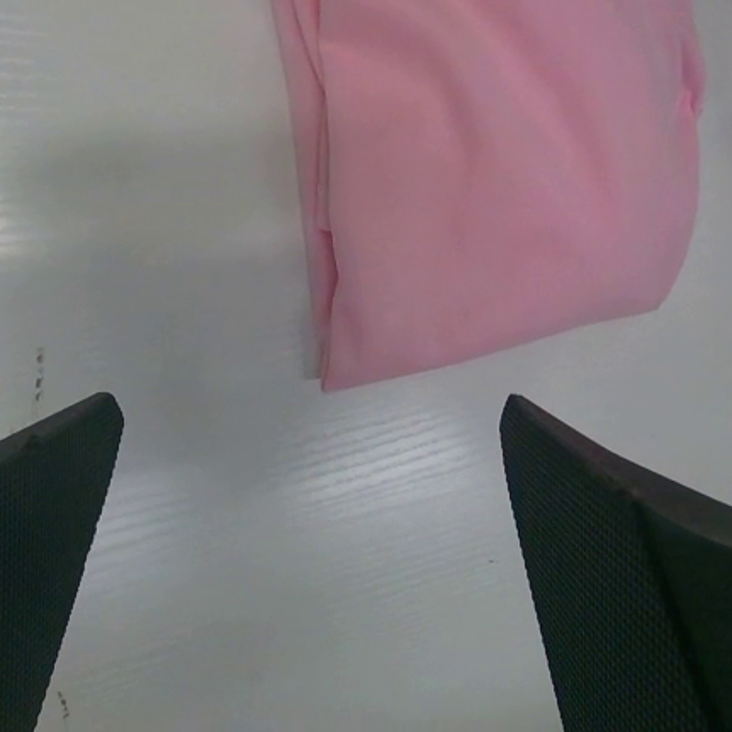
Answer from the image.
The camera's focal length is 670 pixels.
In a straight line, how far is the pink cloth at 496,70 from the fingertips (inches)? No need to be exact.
Roughly 6 inches.
